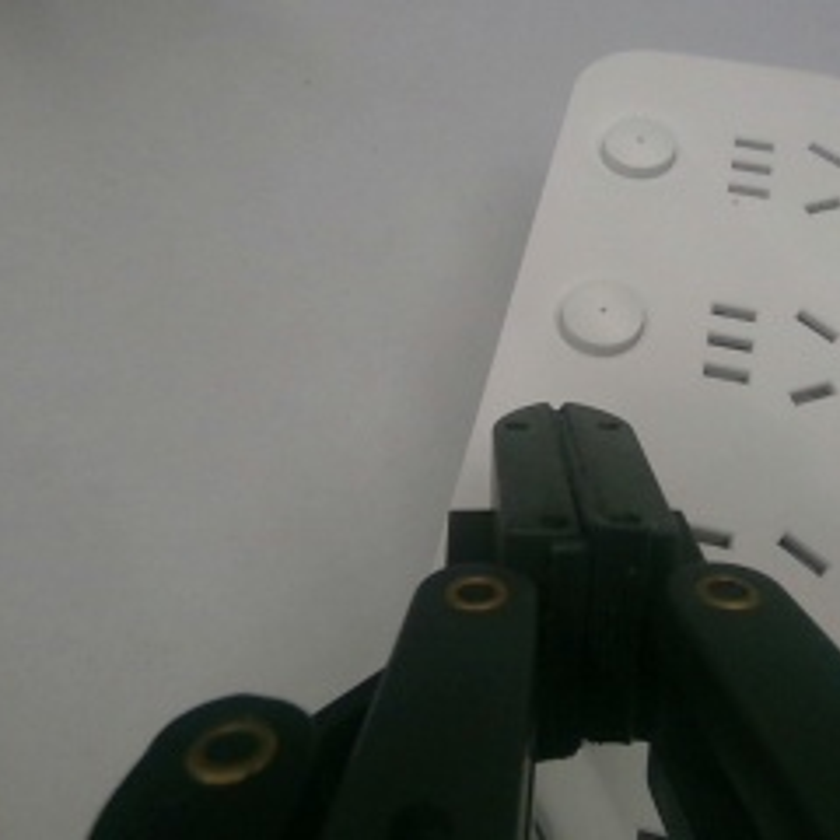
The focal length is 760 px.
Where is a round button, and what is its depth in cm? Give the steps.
Location: (603, 313)
Opposite edges: (561, 320), (645, 320)
Size in pixels = 645 - 561 = 84 px
True size ≈ 1.4 cm
Depth = focal length * true size / size in pixels = 760 * 1.4 / 84 = 12.7 cm
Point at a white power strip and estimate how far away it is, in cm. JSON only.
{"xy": [705, 309], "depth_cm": 13.3}
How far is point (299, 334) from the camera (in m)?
0.170
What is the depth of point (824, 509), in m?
0.115
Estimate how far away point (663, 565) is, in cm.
7.4
